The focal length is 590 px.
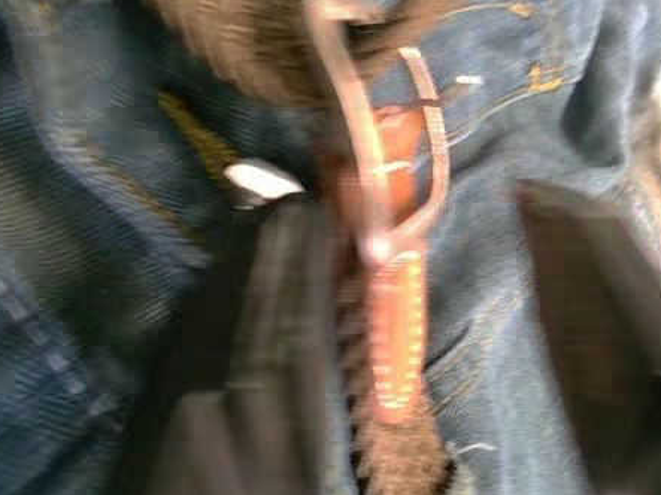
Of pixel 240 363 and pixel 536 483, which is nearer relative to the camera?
pixel 240 363

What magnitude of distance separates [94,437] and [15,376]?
1.5 cm

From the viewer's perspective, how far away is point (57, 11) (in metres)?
0.090

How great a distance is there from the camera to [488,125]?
0.186m

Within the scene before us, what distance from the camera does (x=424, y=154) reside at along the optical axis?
116mm

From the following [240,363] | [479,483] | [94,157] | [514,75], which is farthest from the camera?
[514,75]

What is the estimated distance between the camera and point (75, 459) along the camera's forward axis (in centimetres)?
8.9

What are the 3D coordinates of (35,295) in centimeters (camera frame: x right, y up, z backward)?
(-4.4, -0.7, -9.1)

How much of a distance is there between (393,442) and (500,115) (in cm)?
11.8

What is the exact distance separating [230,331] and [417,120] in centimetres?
6.4

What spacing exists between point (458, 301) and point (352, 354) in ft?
0.158

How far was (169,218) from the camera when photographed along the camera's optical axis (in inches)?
4.13

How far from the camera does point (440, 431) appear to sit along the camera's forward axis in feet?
0.478

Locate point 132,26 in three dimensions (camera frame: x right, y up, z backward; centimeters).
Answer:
(-3.5, 3.9, -10.4)

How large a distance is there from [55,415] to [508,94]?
6.51 inches

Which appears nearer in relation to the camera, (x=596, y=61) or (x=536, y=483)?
(x=536, y=483)

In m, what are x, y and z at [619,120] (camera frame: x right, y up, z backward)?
(0.123, 0.054, -0.237)

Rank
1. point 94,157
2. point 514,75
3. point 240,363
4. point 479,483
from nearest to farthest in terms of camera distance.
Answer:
point 240,363
point 94,157
point 479,483
point 514,75

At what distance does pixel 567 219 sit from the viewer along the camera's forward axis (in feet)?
0.262

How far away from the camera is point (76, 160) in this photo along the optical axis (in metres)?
0.096

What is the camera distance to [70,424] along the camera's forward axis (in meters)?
0.090
